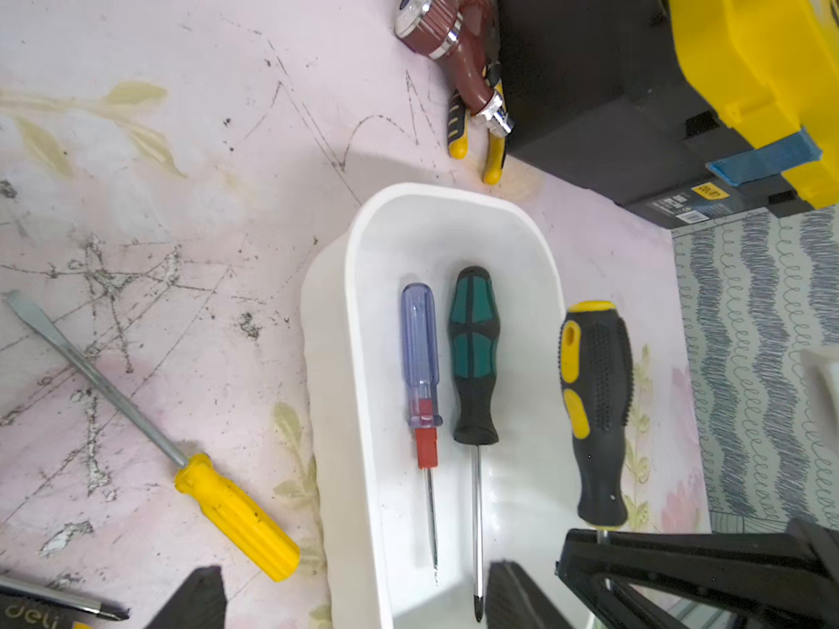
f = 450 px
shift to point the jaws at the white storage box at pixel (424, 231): 4 centimeters right, 2 centimeters up.
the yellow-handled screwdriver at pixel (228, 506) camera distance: 20 centimeters.
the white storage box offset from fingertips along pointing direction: 20 centimeters.
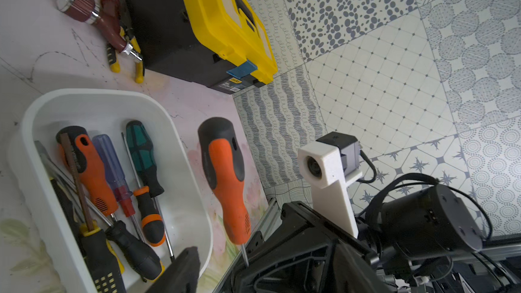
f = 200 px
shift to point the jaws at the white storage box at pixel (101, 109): 21 centimeters left, 1 centimeter up.
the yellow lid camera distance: 35 centimeters.
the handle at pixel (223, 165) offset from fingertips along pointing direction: 4 centimeters.
